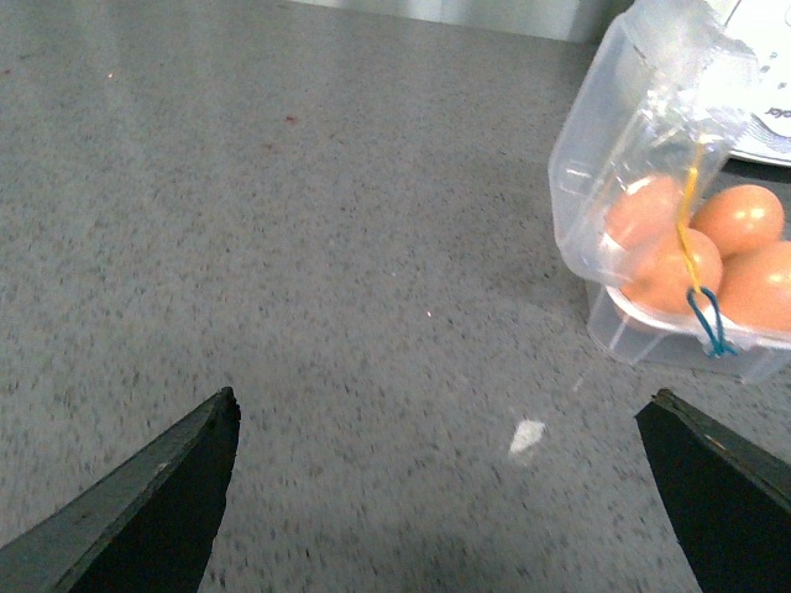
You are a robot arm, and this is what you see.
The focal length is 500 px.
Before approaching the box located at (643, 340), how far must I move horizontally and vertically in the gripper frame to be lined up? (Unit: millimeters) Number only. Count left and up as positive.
[-106, -58]

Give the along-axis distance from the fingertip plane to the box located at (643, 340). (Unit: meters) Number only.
0.110

